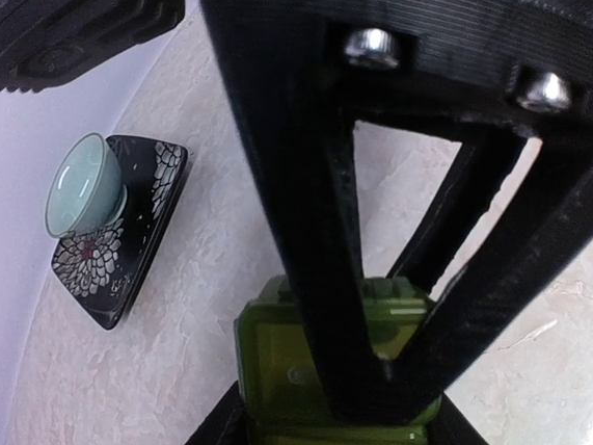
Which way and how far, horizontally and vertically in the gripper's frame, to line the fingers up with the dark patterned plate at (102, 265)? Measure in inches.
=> left: 9.7 inches, down: 4.5 inches
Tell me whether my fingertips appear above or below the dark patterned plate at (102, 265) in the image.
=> below
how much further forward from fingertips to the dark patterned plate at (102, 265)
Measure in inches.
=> 8.8 inches
